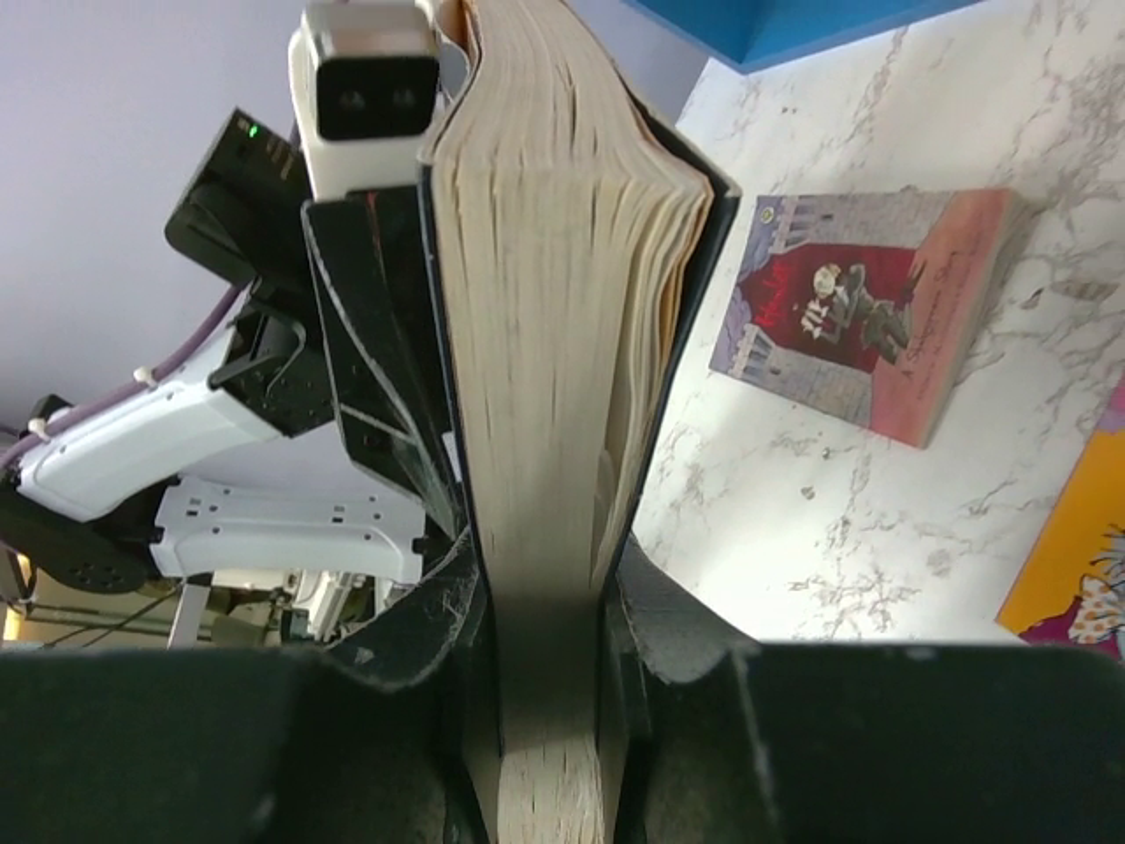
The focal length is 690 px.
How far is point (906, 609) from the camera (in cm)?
32.9
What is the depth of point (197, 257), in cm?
32.8
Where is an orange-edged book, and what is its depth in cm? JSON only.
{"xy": [862, 289], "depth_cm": 39.4}
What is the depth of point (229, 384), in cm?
36.4
